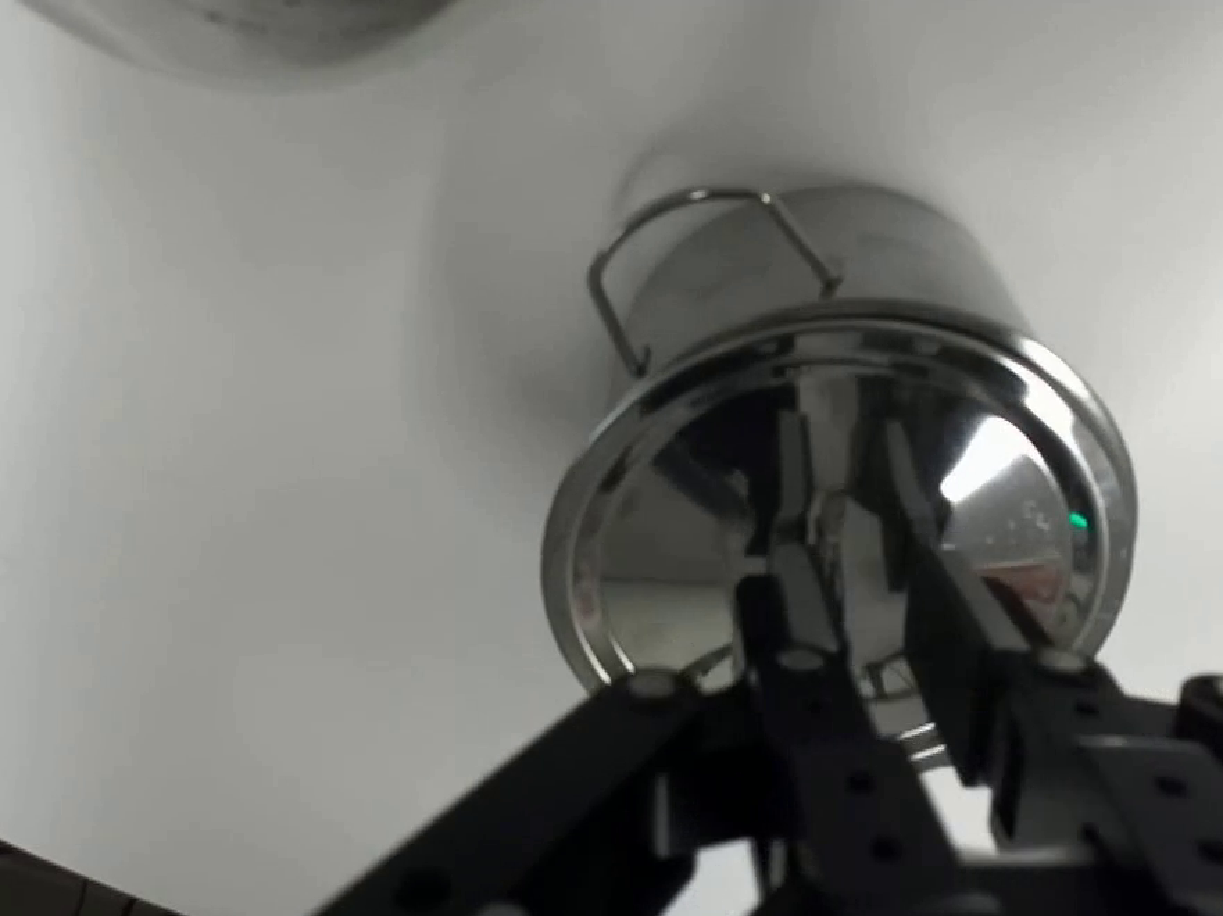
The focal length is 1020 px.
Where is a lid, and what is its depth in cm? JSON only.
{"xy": [903, 365], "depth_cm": 16.6}
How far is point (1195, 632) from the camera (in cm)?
27.9
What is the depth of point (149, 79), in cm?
20.7
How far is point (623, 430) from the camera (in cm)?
17.0
